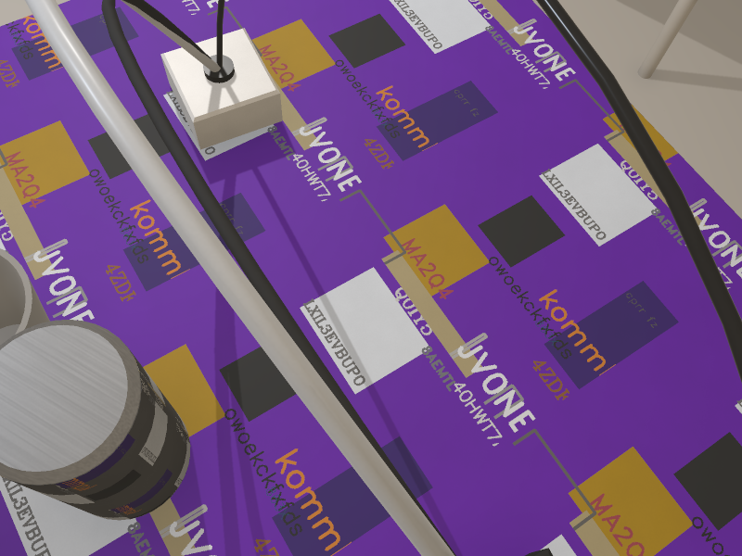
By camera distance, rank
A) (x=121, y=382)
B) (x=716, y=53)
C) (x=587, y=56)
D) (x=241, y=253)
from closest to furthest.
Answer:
(x=587, y=56)
(x=241, y=253)
(x=121, y=382)
(x=716, y=53)

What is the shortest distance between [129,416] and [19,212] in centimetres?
23.1

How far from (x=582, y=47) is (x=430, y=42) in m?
0.389

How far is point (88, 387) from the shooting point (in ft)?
0.896

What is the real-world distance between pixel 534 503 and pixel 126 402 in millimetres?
228

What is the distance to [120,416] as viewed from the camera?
10.59 inches

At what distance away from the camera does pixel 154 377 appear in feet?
1.315

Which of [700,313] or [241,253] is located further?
[700,313]

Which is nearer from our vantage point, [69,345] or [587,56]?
[587,56]

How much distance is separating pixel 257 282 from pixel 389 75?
336mm

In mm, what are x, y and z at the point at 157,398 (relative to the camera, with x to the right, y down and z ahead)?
(-94, 53, 309)

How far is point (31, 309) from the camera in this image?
331 millimetres

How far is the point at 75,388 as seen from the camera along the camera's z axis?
0.894 feet

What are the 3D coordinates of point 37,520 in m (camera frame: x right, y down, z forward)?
(-0.173, 0.126, 0.365)

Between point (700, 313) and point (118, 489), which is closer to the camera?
point (118, 489)

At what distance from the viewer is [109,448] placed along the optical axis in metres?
0.266

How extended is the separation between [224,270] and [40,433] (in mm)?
167

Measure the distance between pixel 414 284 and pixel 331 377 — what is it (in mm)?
234

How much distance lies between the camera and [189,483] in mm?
377

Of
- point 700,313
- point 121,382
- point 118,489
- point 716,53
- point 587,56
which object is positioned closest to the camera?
point 587,56

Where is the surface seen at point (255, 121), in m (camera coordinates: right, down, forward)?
(-0.077, -0.104, 0.468)

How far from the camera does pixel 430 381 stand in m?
0.409

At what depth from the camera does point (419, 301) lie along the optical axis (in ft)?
1.413
